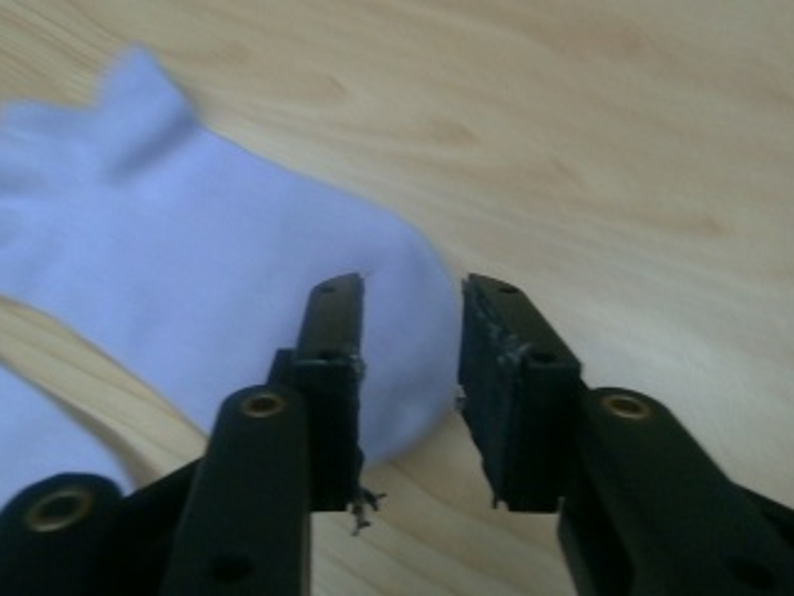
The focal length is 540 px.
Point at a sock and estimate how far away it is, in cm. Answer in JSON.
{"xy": [112, 217], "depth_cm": 18.4}
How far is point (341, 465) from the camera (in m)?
0.08
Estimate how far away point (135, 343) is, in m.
0.17
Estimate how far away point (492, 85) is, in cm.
19.4
